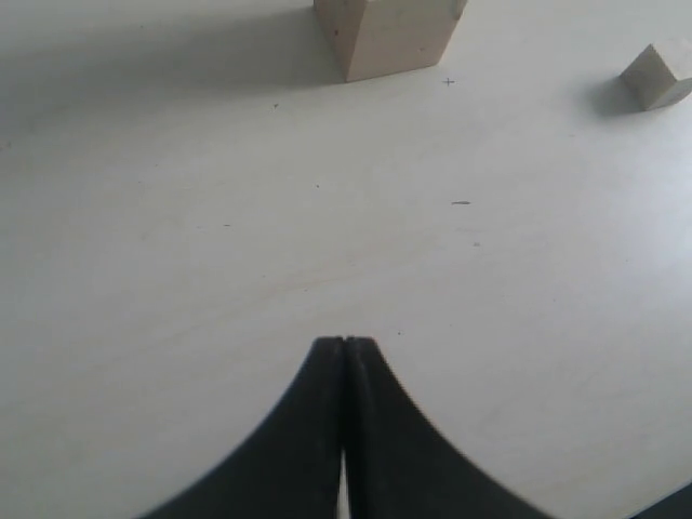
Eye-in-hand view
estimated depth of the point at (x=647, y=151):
42 centimeters
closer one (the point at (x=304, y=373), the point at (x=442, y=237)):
the point at (x=304, y=373)
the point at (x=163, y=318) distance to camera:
32 centimeters
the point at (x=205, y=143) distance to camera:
36 centimeters
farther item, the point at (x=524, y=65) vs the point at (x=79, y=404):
the point at (x=524, y=65)
